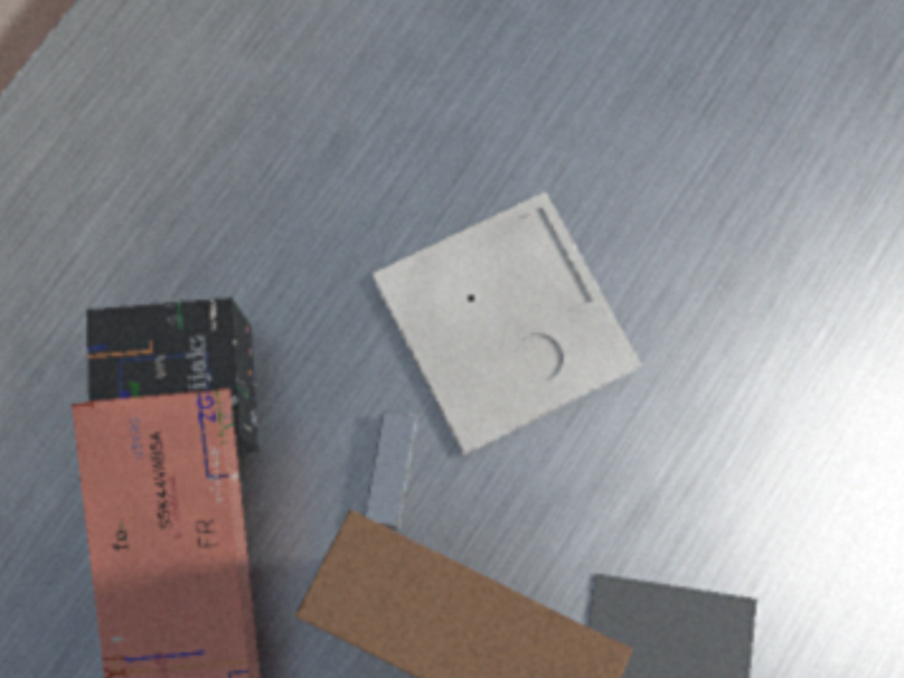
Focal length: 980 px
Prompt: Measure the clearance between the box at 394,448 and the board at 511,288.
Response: ~15 mm

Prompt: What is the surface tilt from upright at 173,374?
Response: ~90 deg

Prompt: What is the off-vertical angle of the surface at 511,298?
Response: ~90 deg

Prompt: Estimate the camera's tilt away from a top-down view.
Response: ~16 deg

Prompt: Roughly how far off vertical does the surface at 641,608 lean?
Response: ~90 deg

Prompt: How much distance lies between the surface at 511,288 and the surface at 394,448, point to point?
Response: ~119 mm

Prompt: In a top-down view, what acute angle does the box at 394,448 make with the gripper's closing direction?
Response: ~83 deg

